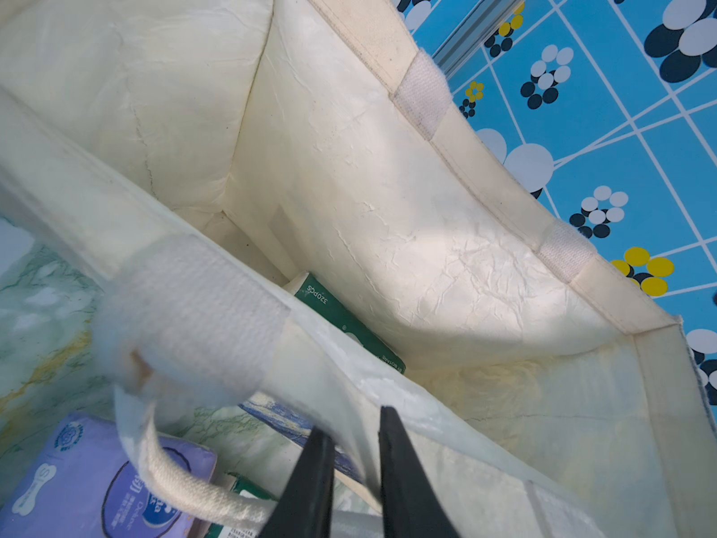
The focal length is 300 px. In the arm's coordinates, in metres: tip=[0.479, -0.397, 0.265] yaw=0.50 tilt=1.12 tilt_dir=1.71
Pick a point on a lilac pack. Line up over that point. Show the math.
Lilac pack: at (81, 494)
Going straight down, the gripper lands at: (192, 436)
Error right in the image ≈ -0.064 m
Error up in the image ≈ -0.028 m
Image right, in the arm's axes = (cos(yaw), sin(yaw)) = (cos(0.50), sin(0.50)) = (0.878, 0.479)
Image up, in the arm's axes = (-sin(yaw), cos(yaw)) = (-0.479, 0.878)
Move = error right × image right + error up × image up = -0.064 × (0.878, 0.479) + (-0.028) × (-0.479, 0.878) = (-0.043, -0.055) m
New position = tip + move = (0.479, -0.397) + (-0.043, -0.055) = (0.436, -0.452) m
Length of the move = √((-0.043)² + (-0.055)²) = 0.070 m
Lined up before the move (within 0.02 m)? 0.070 ≥ 0.02, so no
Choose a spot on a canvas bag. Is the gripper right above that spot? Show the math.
Canvas bag: at (293, 124)
Going straight down, the gripper lands at: (192, 436)
Error right in the image ≈ -0.017 m (as if seen from straight overhead; perspective puts the point's pixel right of the landing spot)
Error up in the image ≈ 0.164 m
Image right, in the arm's axes = (cos(yaw), sin(yaw)) = (cos(0.50), sin(0.50)) = (0.878, 0.479)
Image up, in the arm's axes = (-sin(yaw), cos(yaw)) = (-0.479, 0.878)
Move = error right × image right + error up × image up = -0.017 × (0.878, 0.479) + 0.164 × (-0.479, 0.878) = (-0.093, 0.136) m
New position = tip + move = (0.479, -0.397) + (-0.093, 0.136) = (0.386, -0.261) m
Length of the move = √((-0.093)² + 0.136²) = 0.165 m
Lined up (within 0.02 m)? 0.165 ≥ 0.02, so no
